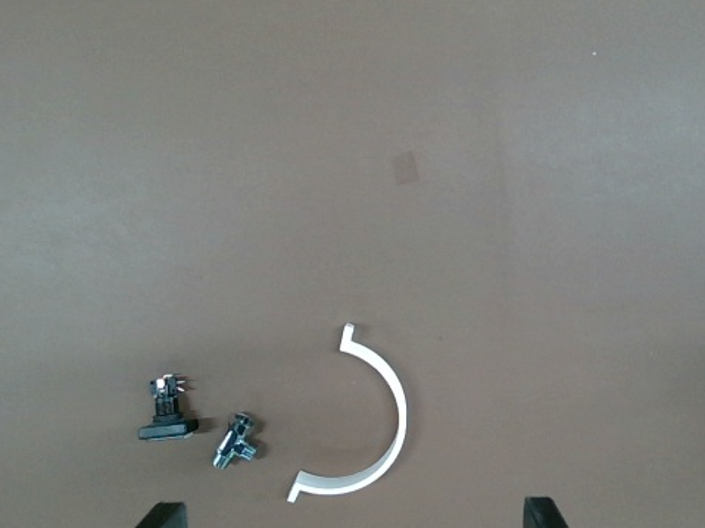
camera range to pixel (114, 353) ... 61 cm
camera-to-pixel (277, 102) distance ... 58 cm
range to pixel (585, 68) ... 55 cm
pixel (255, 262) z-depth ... 59 cm
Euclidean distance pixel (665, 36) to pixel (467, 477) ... 48 cm
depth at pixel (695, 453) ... 56 cm
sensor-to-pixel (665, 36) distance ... 54 cm
